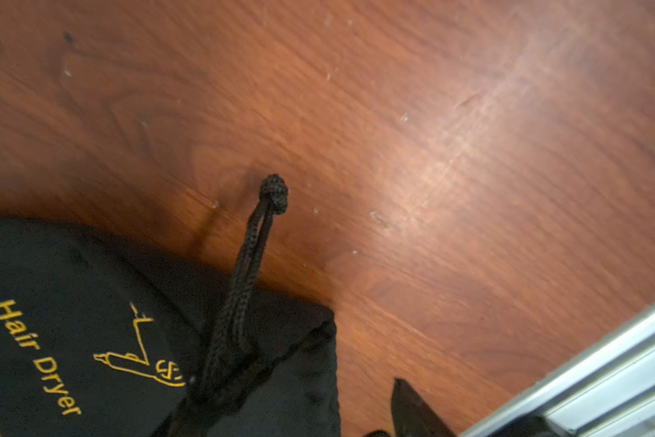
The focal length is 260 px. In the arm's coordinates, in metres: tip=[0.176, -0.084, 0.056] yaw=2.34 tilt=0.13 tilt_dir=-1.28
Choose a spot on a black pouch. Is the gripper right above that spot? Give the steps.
Black pouch: at (121, 356)
Spot straight below the gripper: (311, 322)
Error right in the picture ≈ -0.116 m
Error up in the picture ≈ -0.038 m
Picture right, in the arm's axes = (cos(yaw), sin(yaw)) = (cos(2.34), sin(2.34)) = (-0.696, 0.718)
Picture up, in the arm's axes = (-sin(yaw), cos(yaw)) = (-0.718, -0.696)
Move = error right × picture right + error up × picture up = -0.116 × (-0.696, 0.718) + (-0.038) × (-0.718, -0.696) = (0.108, -0.057) m
Target = tip + move = (0.176, -0.084) + (0.108, -0.057) = (0.284, -0.141) m
Length of the move = √(0.108² + (-0.057)²) = 0.122 m
Lined up (within 0.02 m)? 0.122 ≥ 0.02, so no
